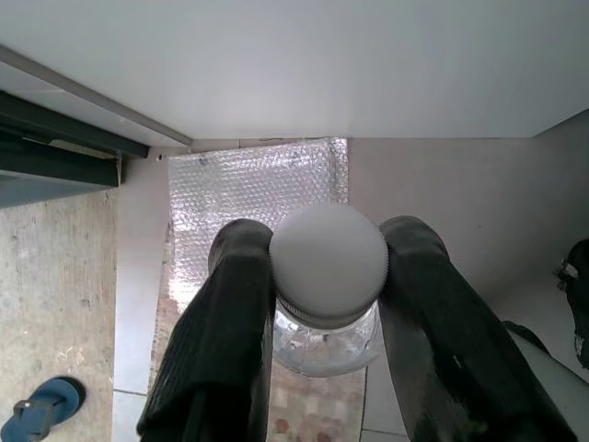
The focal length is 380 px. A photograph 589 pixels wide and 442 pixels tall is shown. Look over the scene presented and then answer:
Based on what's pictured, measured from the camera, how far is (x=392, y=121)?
1.699 ft

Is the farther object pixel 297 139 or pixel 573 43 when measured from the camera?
pixel 297 139

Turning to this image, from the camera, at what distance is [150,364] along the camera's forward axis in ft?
2.36

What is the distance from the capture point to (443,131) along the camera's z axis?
55.8 cm

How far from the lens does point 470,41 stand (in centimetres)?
28.1

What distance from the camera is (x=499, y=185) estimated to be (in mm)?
587

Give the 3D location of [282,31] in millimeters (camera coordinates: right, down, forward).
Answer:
(-11, -139, 275)

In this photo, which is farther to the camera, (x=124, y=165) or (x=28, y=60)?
(x=124, y=165)

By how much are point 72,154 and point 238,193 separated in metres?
0.28

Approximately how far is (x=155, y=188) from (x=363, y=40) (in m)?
0.53

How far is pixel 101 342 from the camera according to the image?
2.660ft

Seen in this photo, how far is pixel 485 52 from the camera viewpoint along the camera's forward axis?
0.30m

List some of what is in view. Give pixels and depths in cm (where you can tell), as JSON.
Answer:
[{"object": "clear bottle", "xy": [329, 272]}, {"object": "blue sandal", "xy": [41, 405], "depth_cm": 80.4}]

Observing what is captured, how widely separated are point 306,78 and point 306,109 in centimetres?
11.0

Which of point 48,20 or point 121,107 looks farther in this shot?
point 121,107

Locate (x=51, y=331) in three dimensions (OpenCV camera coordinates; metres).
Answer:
(-0.558, 0.255, 0.837)

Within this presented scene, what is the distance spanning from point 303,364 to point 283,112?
0.43m

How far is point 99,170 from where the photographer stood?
0.67 m
